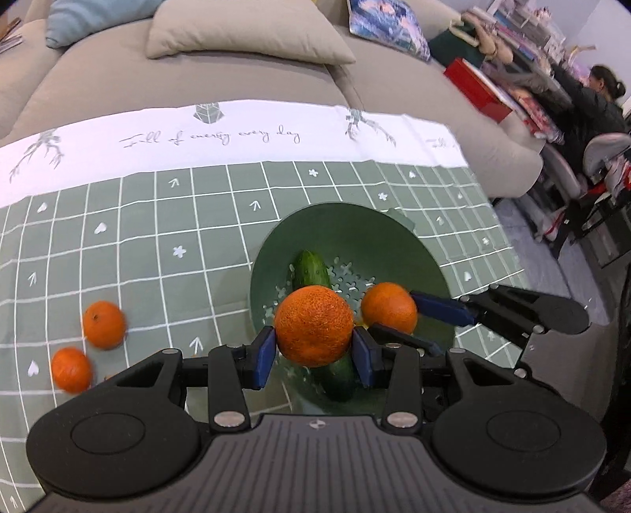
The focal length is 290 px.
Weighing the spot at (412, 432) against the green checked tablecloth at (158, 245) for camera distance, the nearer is the spot at (412, 432).
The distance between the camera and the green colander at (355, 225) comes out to 12 inches.
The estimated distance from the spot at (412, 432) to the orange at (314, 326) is 3 inches.
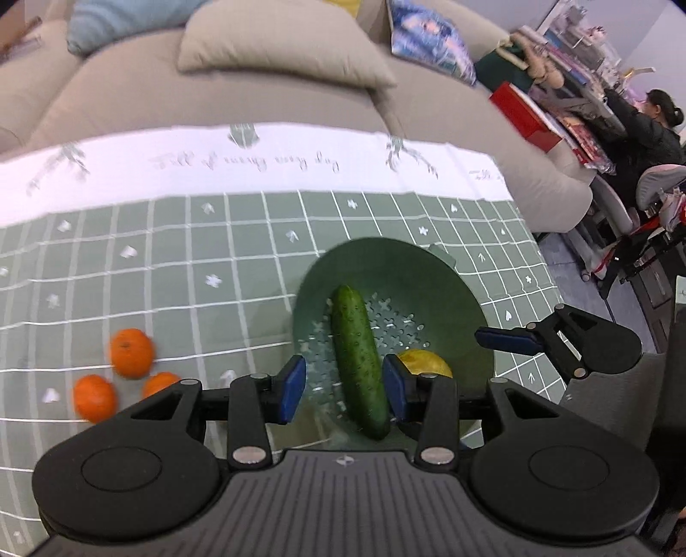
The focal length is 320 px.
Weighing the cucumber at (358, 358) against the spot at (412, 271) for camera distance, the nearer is the cucumber at (358, 358).
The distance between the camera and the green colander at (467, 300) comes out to 12 inches.
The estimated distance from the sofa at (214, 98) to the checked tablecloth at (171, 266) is 13 inches.
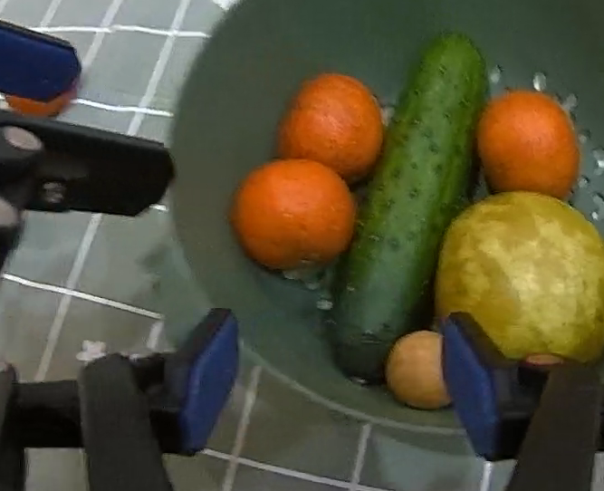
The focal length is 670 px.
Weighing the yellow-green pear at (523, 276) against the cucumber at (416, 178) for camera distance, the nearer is the yellow-green pear.
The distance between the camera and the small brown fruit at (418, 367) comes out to 8 inches.
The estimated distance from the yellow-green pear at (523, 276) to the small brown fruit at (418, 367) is 2 inches.
